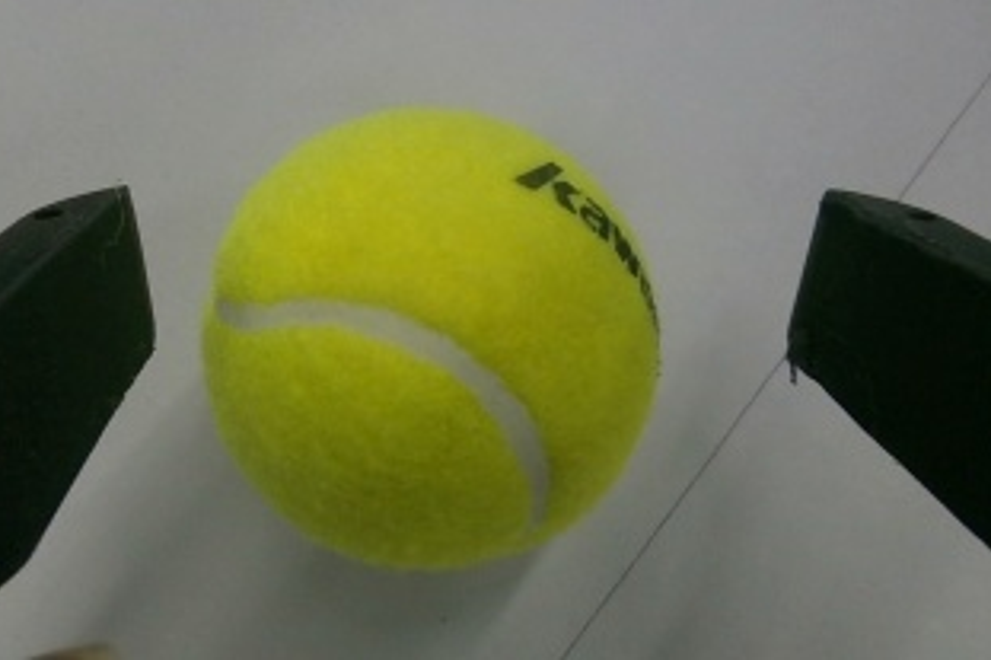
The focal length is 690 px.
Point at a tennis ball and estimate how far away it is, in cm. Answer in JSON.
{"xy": [434, 361], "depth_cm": 7.3}
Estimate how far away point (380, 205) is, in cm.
7.6
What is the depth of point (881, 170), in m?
0.156
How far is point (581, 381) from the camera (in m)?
0.079
